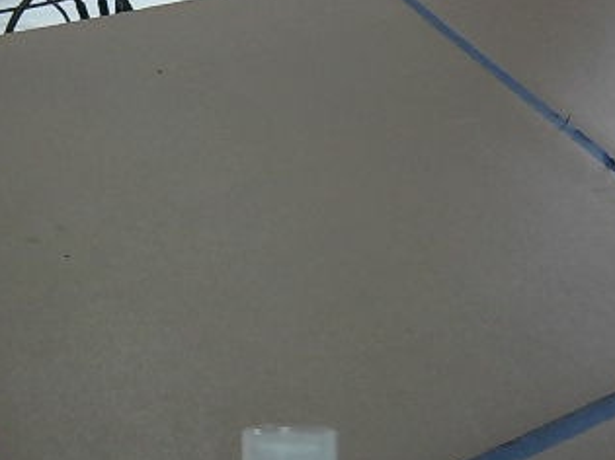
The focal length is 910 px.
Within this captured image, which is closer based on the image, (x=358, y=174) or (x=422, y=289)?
(x=422, y=289)

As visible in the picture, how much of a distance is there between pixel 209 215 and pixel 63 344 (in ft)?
0.374

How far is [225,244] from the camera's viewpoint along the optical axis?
0.467m

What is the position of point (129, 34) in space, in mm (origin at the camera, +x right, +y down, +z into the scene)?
(-120, -132, 606)

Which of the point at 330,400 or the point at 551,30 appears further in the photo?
the point at 551,30

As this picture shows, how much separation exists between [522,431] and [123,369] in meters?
0.176

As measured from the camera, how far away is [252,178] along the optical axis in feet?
1.674

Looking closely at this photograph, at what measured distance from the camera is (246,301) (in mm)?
439

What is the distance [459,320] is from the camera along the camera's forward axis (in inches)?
17.66

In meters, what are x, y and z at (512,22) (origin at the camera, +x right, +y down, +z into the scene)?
(0.149, -0.152, 0.682)

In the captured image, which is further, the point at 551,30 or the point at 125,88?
the point at 551,30

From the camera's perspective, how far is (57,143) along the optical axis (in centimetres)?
51.0

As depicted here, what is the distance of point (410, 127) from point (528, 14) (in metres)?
0.191

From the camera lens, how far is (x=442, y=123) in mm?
574

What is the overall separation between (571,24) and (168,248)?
0.389 meters

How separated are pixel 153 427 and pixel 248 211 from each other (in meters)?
0.149

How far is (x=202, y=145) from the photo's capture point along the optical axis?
0.527 m

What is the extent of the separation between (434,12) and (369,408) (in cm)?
37.3

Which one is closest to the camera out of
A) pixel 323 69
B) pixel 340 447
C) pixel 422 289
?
pixel 340 447

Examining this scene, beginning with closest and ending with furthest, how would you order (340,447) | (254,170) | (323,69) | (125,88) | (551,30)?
(340,447) < (254,170) < (125,88) < (323,69) < (551,30)

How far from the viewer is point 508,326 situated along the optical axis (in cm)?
45.0

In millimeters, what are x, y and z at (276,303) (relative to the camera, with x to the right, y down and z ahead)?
(-15, 36, 441)

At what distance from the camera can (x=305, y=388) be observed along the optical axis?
0.405 meters
